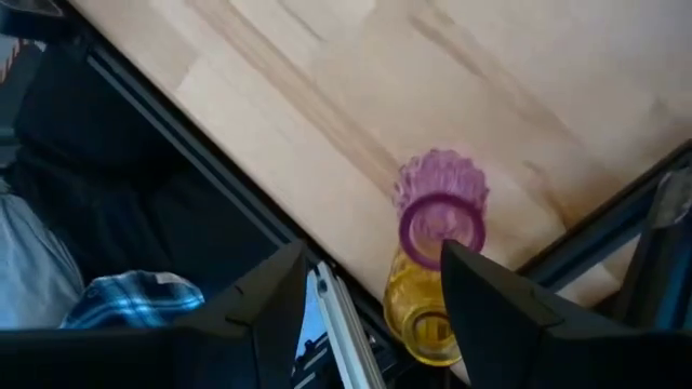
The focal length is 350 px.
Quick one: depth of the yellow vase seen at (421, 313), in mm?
187

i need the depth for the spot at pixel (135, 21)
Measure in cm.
29.6

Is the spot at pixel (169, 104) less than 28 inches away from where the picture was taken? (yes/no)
Yes.

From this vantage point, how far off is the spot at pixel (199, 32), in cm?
28.3

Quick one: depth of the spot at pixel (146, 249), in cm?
49.6

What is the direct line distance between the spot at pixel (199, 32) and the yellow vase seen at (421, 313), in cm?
26.9

